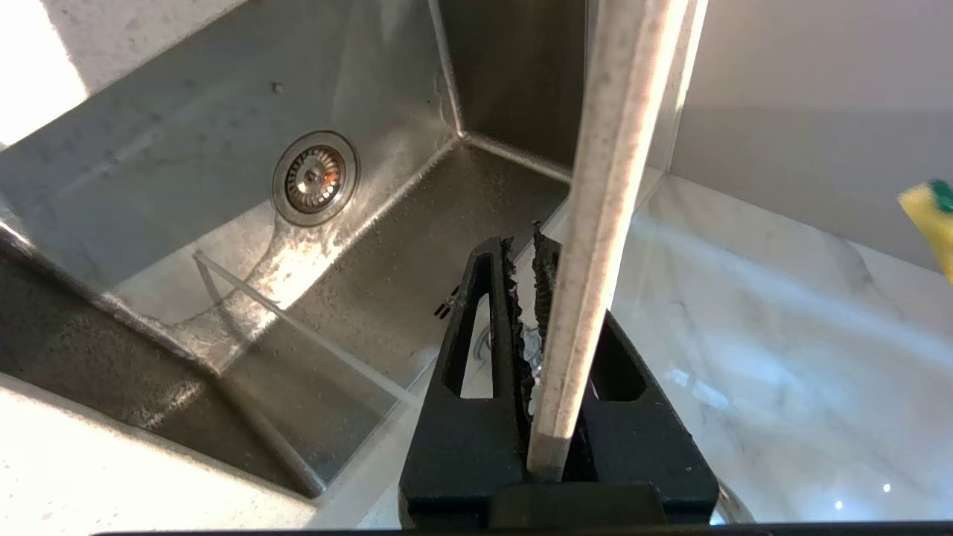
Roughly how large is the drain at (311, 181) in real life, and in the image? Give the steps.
Actual size ≈ 11.3 cm
Edges: (280, 213), (349, 144)
Size in the image = √((349 − 280)² + (213 − 144)²) = 98 px
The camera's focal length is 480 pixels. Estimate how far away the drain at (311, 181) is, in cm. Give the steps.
Depth = focal length × actual size ÷ size in the image = 480 × 11.3 ÷ 98 = 55.3 cm
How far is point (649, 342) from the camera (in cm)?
61.9
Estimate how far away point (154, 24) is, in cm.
18.0
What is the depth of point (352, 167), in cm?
59.0
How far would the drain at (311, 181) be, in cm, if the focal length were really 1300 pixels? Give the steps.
Depth = focal length × actual size ÷ size in the image = 1300 × 11.3 ÷ 98 = 149.9 cm
